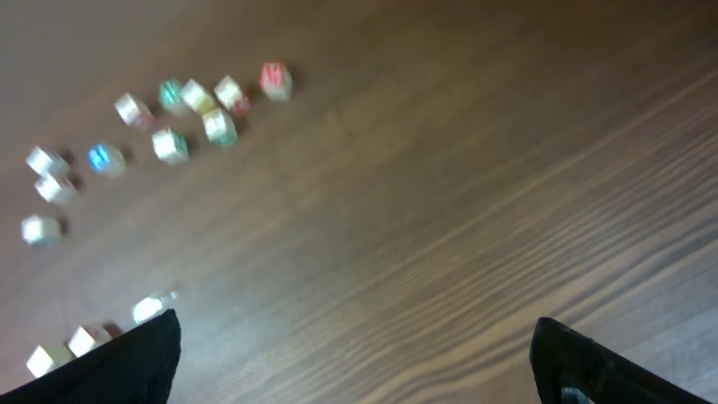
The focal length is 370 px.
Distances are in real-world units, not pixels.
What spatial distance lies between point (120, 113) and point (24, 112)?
241 millimetres

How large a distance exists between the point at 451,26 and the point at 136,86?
49.3 cm

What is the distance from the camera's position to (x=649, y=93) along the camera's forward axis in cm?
40.5

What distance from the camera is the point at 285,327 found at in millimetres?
437

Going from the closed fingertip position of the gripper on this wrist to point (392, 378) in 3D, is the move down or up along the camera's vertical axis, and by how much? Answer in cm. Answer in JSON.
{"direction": "down", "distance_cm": 16.0}

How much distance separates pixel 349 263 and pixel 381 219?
66mm

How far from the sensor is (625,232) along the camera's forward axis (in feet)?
1.244

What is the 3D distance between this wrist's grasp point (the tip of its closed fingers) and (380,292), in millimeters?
336

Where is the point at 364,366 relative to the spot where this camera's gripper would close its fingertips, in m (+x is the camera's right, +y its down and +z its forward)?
(0.010, 0.151, 0.313)

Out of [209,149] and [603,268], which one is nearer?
[603,268]

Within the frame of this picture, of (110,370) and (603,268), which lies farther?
(603,268)

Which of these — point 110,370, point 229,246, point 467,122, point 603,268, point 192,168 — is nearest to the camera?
point 110,370

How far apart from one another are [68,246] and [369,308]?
46.3 cm

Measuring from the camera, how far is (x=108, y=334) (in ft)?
1.604

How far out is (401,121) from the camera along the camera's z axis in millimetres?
465

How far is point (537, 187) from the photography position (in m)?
0.409

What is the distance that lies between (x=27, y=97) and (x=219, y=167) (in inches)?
16.75

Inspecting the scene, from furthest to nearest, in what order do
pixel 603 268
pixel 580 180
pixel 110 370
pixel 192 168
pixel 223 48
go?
pixel 223 48
pixel 192 168
pixel 580 180
pixel 603 268
pixel 110 370

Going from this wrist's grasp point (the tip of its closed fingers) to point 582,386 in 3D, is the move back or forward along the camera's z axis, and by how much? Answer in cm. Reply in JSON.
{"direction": "back", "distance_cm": 2.0}

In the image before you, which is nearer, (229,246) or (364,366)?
(364,366)

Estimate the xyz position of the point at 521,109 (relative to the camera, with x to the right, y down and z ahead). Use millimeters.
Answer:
(198, -109, 434)

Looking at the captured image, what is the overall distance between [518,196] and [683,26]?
0.272 m

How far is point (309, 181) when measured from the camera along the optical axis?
0.475m

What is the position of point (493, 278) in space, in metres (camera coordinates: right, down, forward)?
(0.151, 0.086, 0.398)

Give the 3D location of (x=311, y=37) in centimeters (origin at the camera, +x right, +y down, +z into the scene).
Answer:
(-6.4, -23.7, 52.7)

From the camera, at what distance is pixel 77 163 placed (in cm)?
57.2

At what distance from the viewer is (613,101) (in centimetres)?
41.1
